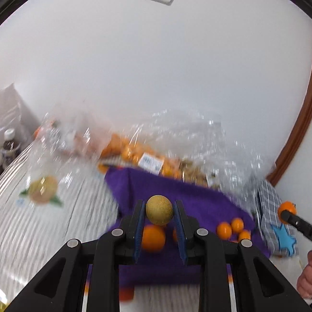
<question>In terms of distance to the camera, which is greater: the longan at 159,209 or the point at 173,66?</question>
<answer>The point at 173,66, I'd say.</answer>
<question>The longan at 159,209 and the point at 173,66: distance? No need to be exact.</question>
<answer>Just about 0.40 m.</answer>
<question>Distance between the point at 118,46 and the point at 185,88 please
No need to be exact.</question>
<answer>Looks like 0.23 m.</answer>
